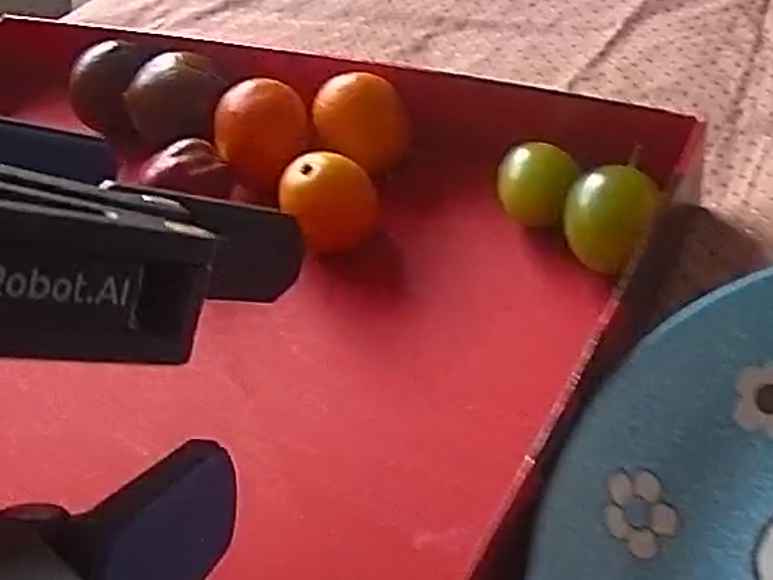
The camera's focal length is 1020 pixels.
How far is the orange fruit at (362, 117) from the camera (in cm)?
35.6
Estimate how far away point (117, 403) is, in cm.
27.9
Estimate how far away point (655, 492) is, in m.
0.236
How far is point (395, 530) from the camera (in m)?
0.240
